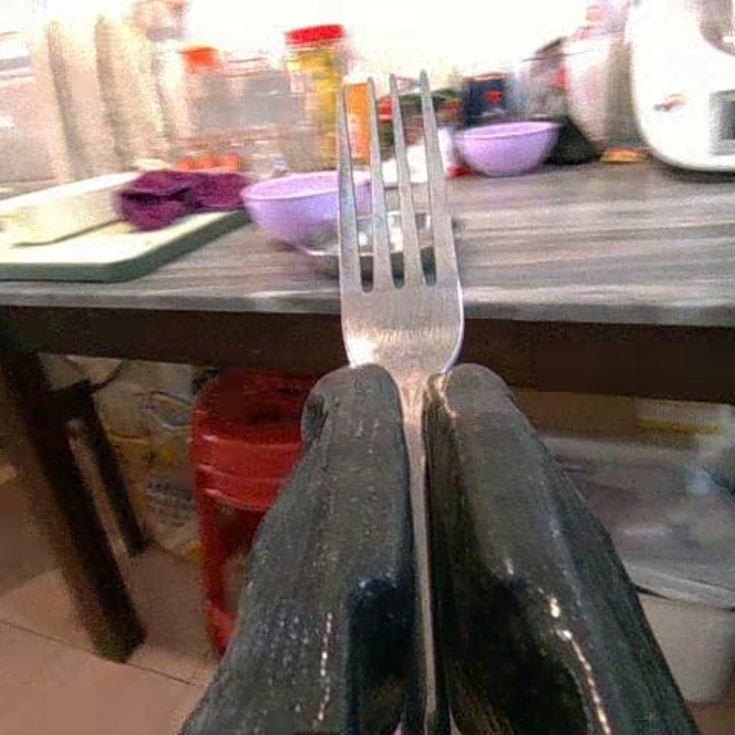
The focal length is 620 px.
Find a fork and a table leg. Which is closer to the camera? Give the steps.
Fork: at (400, 325), depth ≈ 11.7 cm
Table leg: at (32, 435), depth ≈ 85.5 cm
Depths: 11.7 < 85.5
Answer: fork
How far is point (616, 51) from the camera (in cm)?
79.2
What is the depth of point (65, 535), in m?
0.92
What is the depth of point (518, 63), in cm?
95.3
